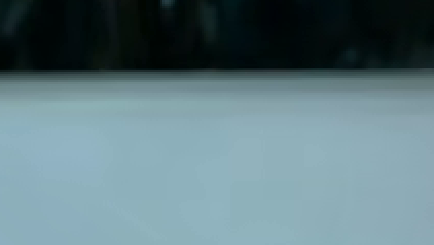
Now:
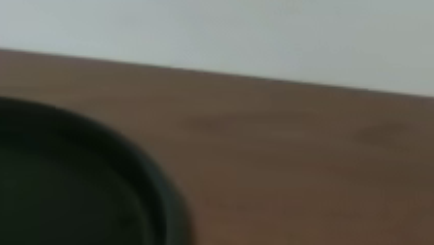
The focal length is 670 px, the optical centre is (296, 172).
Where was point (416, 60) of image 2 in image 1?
out of view
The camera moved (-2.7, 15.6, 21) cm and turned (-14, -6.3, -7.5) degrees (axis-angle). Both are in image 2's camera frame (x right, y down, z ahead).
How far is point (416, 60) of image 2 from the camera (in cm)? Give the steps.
Same point in image 1: out of view, so can't triangulate
Estimated depth ≈ 58.6 cm
